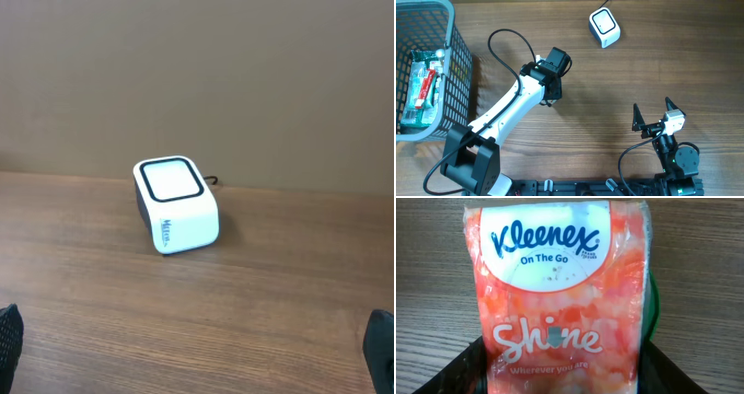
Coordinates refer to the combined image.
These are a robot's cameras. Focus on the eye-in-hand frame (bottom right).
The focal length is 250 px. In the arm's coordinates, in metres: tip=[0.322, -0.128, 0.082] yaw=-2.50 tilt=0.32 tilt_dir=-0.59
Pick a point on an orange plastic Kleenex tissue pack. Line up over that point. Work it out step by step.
Orange plastic Kleenex tissue pack: pixel (561, 299)
Going straight down, the gripper lands at: (559, 349)
Gap right in the picture ≈ 0.003 m
Gap up in the picture ≈ 0.025 m
Picture right, in the arm's axes = (cos(yaw), sin(yaw)) = (cos(-2.50), sin(-2.50)) = (-0.801, -0.598)
Picture up, in the arm's axes = (-sin(yaw), cos(yaw)) = (0.598, -0.801)
Move = gap right × picture right + gap up × picture up = 0.003 × (-0.801, -0.598) + 0.025 × (0.598, -0.801) = (0.013, -0.022) m
New position = tip + move = (0.322, -0.128) + (0.013, -0.022) = (0.335, -0.150) m
Length of the move = √(0.013² + (-0.022)²) = 0.026 m
Already lined up (within 0.02 m)? 0.026 ≥ 0.02, so no
